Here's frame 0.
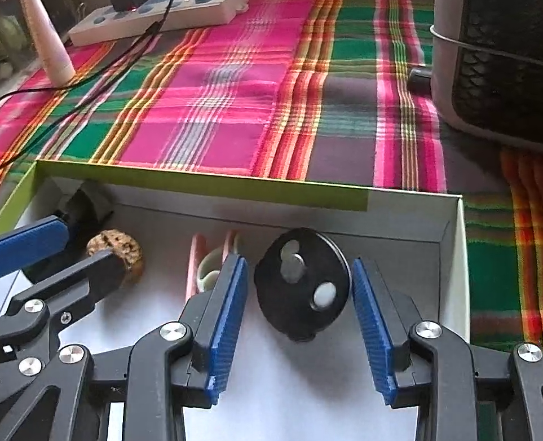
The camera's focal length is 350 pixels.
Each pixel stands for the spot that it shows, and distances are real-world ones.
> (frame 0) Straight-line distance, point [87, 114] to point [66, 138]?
1.2 inches
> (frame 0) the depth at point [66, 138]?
10.0 inches
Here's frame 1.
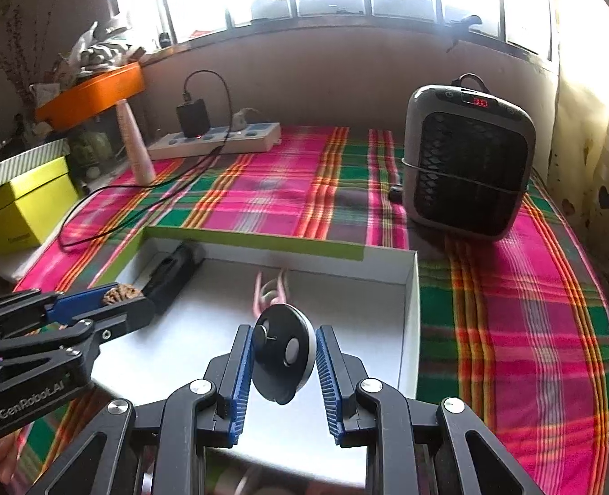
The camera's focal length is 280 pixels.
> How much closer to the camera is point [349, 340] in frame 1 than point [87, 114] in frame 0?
3.6 inches
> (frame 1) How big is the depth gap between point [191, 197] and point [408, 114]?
4.9 inches
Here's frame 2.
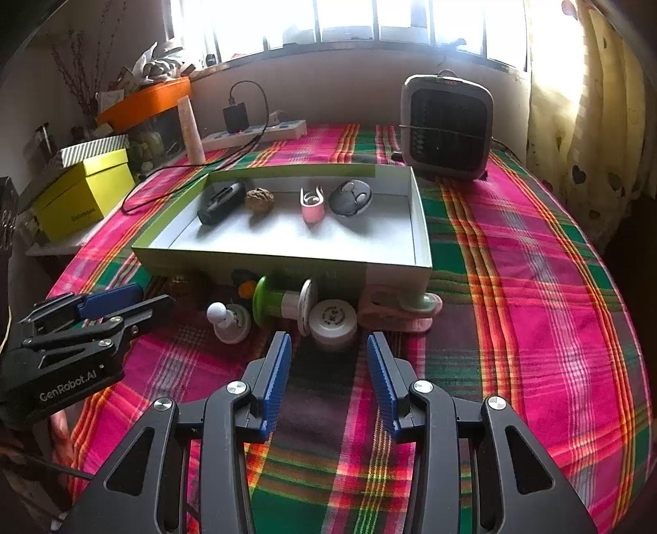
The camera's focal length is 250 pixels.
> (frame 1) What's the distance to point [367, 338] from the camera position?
6.8 inches
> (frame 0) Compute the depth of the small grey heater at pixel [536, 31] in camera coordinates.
4.1 inches
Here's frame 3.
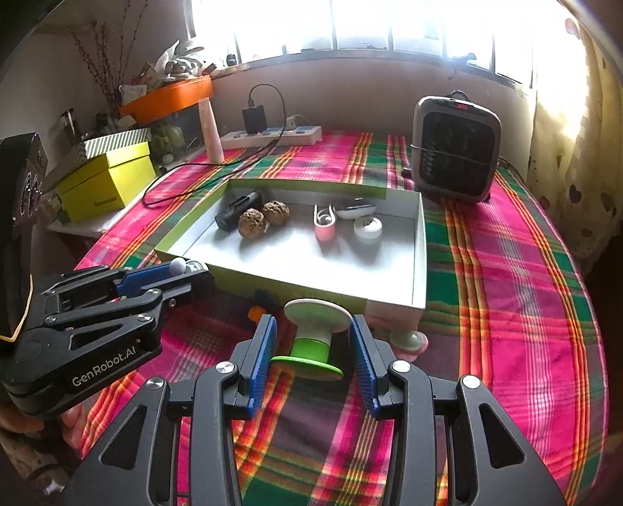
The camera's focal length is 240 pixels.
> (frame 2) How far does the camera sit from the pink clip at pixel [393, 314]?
5.4 inches
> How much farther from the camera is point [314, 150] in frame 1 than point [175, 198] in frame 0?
9.1 inches
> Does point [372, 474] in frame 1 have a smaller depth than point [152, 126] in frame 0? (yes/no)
yes
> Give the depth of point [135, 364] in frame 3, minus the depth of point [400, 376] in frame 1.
-3.0 inches
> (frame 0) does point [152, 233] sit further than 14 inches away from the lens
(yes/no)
no
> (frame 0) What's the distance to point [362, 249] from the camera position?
6.0 inches
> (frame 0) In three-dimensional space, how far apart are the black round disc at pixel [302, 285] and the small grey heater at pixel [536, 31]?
6.1 inches
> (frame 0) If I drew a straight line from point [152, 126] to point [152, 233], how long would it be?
3.7 inches
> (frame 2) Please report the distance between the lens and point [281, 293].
5.7 inches
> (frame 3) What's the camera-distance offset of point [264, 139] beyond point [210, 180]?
3.5 inches
